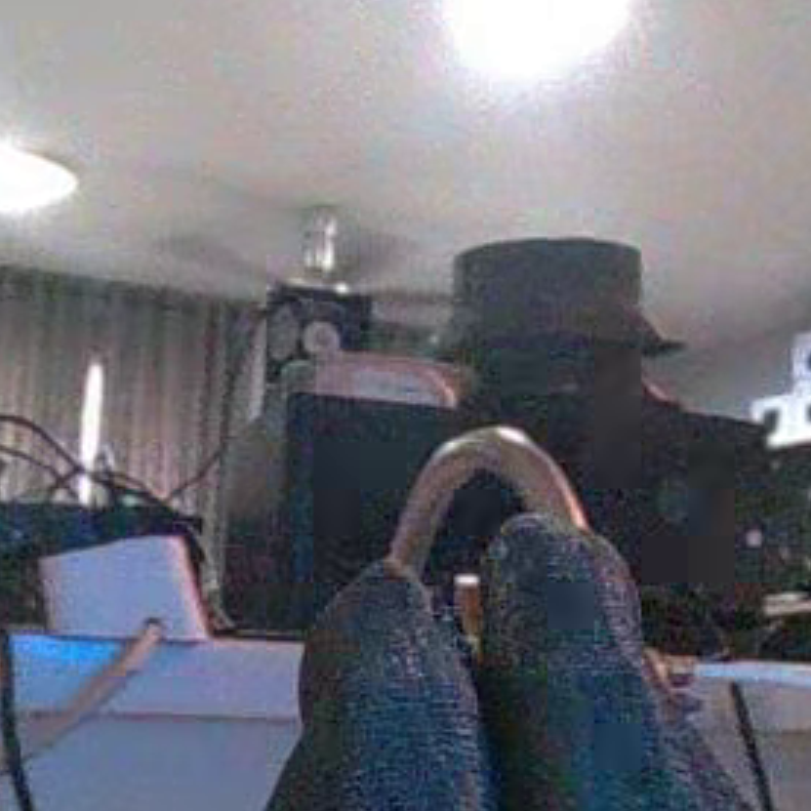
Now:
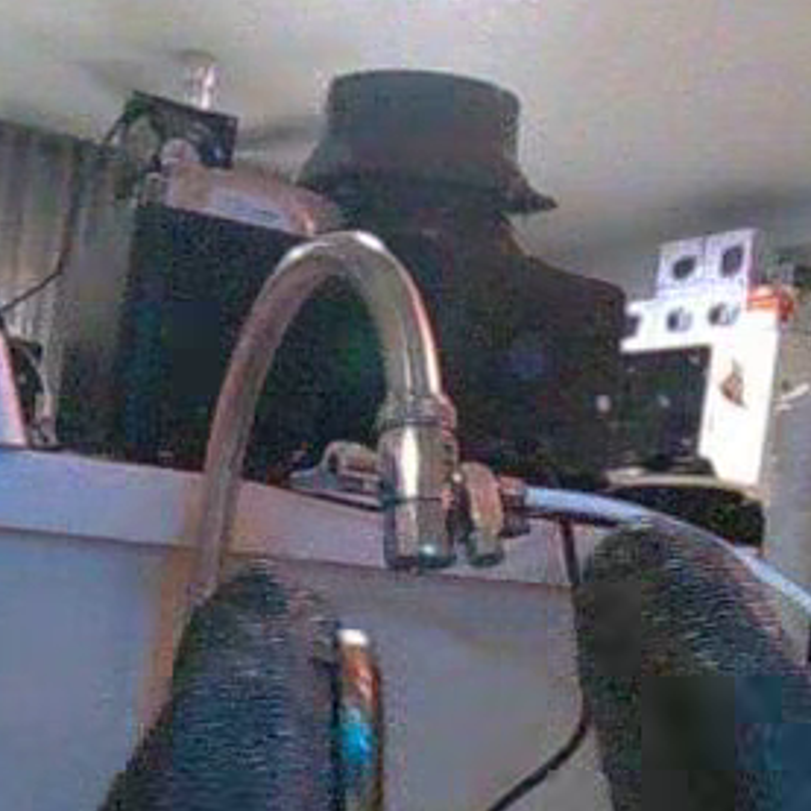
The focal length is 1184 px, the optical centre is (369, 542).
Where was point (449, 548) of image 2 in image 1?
hidden
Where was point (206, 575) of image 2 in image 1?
hidden
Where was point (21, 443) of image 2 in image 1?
[204, 637]
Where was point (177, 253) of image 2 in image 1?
[327, 437]
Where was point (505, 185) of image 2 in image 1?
[634, 336]
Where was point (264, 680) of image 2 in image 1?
on the gripper
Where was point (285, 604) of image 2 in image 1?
on the gripper
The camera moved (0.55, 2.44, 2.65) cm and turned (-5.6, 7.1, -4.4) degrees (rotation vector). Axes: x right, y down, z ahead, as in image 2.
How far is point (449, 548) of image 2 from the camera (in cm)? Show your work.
In image 1: hidden, so can't triangulate
Depth by eye: about 36.0 cm
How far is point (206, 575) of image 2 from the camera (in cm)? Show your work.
In image 1: hidden, so can't triangulate
Depth by eye: about 51.9 cm
